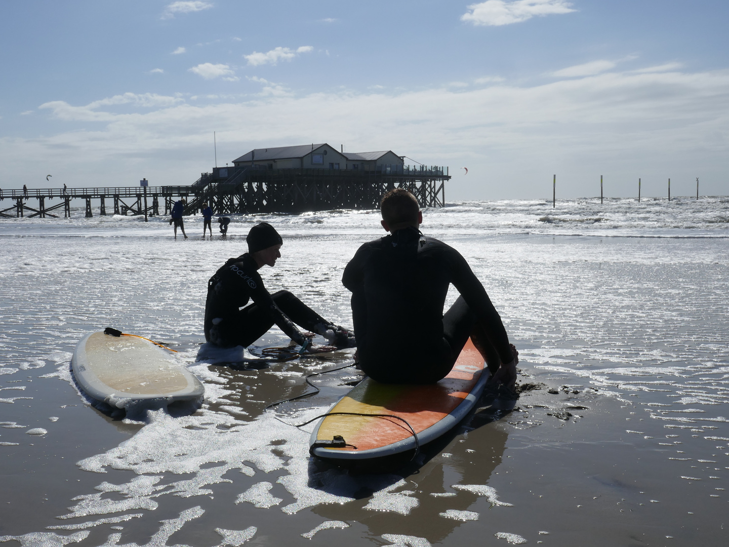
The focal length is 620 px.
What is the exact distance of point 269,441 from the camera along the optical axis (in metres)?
3.12

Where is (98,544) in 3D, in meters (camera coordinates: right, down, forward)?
(-0.90, 0.92, 2.08)

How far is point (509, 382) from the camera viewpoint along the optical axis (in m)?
3.81

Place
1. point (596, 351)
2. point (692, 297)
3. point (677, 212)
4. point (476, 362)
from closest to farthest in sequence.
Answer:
1. point (476, 362)
2. point (596, 351)
3. point (692, 297)
4. point (677, 212)

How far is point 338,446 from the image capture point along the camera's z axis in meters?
2.65

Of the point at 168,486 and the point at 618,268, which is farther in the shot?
the point at 618,268

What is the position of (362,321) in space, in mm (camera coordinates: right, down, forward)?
(-11, 268, 3485)

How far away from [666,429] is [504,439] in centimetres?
87

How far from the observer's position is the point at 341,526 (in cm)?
225

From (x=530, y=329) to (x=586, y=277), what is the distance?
13.8 ft

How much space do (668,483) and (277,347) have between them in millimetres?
3515

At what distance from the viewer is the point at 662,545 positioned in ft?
6.92

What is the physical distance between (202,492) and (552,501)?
140 centimetres

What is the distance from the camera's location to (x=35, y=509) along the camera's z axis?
2328 mm

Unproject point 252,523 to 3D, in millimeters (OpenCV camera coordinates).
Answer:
(-406, 910, 2249)

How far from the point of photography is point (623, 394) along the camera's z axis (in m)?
3.86

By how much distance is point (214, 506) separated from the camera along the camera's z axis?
239cm

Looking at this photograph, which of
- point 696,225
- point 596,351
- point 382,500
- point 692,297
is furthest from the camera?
point 696,225

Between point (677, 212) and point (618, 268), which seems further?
point (677, 212)

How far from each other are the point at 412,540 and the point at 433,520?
0.17 m

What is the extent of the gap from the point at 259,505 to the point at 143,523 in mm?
430

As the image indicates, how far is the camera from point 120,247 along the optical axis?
1735 cm

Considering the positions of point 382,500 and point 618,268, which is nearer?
point 382,500
